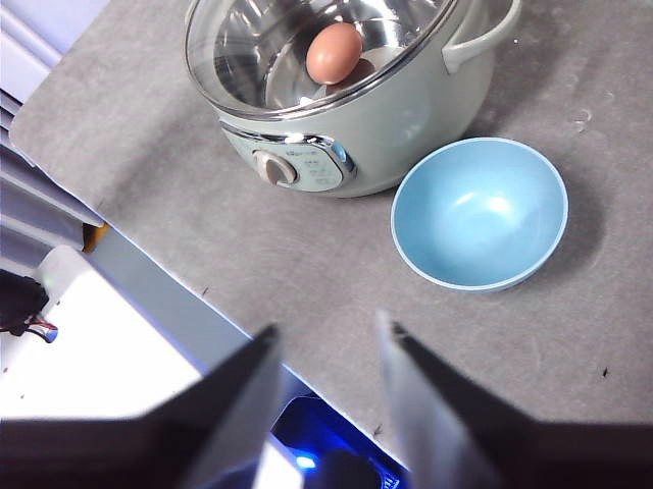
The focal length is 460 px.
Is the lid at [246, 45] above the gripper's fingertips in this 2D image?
Yes.
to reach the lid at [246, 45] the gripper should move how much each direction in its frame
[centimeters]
It needs 8.3 centimetres left, 8.9 centimetres up and 36.3 centimetres forward.
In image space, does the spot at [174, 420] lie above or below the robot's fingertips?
In the frame, the spot at [174, 420] is below the robot's fingertips.
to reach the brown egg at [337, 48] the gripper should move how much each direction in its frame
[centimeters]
It needs 0.3 centimetres right, 8.6 centimetres up and 32.9 centimetres forward.
